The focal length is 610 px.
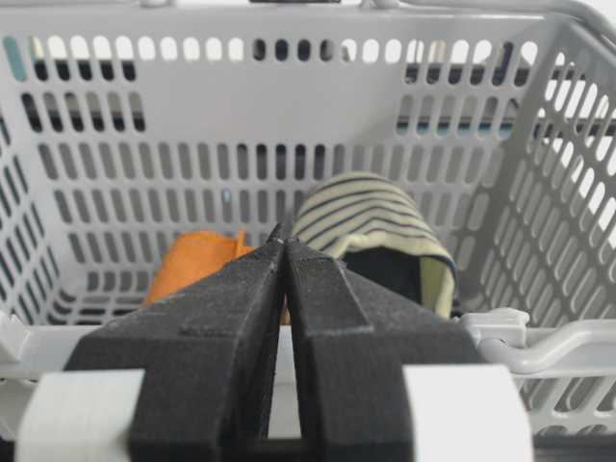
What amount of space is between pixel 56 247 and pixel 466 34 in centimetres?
36.3

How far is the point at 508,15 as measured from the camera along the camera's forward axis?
386 mm

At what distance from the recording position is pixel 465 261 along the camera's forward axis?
1.823ft

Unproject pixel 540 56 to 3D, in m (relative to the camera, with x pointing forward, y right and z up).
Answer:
(0.413, 0.165, 0.115)

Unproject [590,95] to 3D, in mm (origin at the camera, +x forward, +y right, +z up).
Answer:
(371, 179, 80)

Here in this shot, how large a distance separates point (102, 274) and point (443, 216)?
303mm

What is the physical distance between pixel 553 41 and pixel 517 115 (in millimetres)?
72

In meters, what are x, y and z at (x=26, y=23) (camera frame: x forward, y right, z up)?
(0.384, -0.171, 0.128)

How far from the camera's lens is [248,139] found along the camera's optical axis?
45.2 centimetres

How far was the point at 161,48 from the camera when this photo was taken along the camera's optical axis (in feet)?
1.31

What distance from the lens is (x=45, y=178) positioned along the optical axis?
479mm

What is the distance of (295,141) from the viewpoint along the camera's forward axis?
1.485 feet

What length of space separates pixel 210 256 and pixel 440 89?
201 millimetres

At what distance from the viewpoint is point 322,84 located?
421 millimetres

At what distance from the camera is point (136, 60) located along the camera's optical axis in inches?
15.85

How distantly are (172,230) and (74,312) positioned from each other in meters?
0.11

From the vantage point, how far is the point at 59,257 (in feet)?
1.70

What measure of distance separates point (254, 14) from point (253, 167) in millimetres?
126
